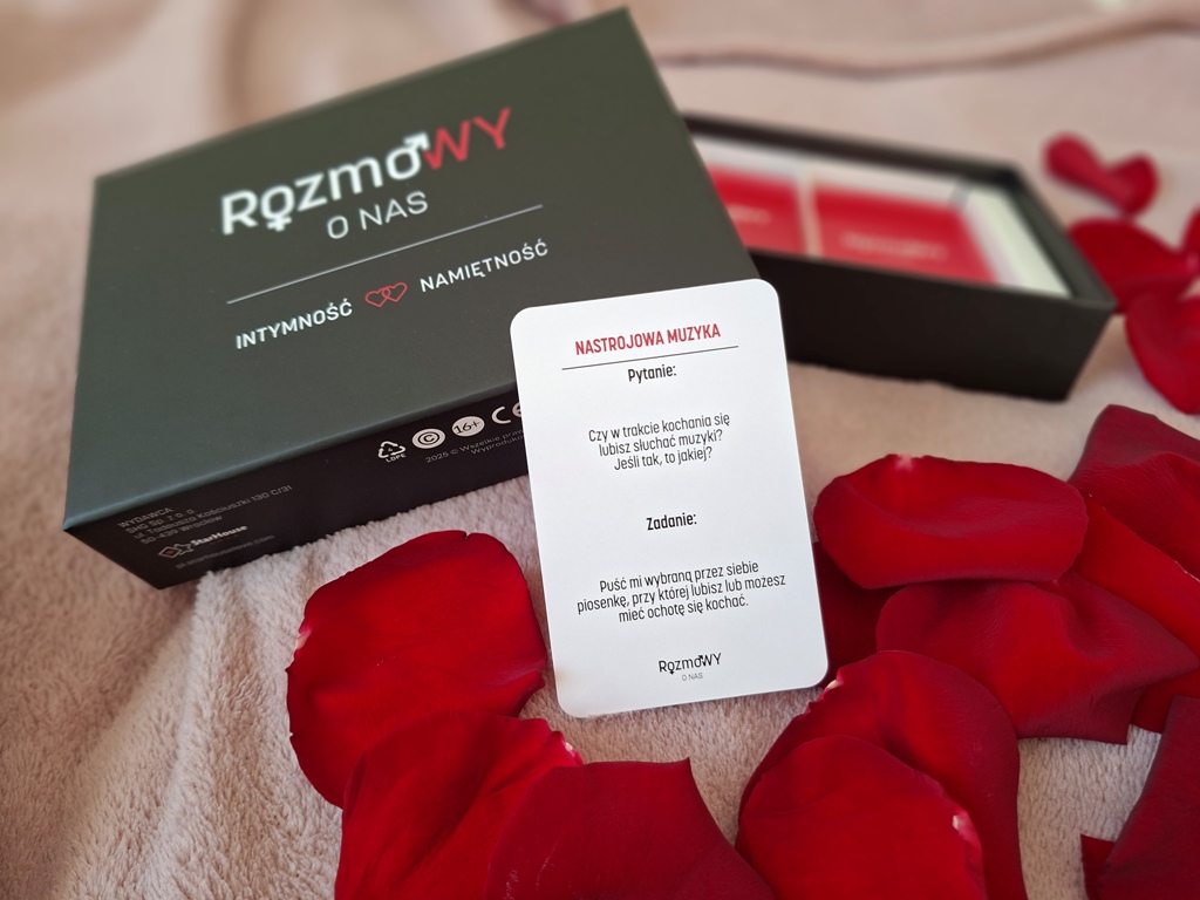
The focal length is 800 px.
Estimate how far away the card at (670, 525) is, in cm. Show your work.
Opposite edges: (637, 293), (692, 704)
Real span ≈ 9.1 cm
Span in the image = √((692 - 637)² + (704 - 293)²) = 415 px
Depth = focal length · real span / span in the image = 800 · 9.1 / 415 = 17.5 cm
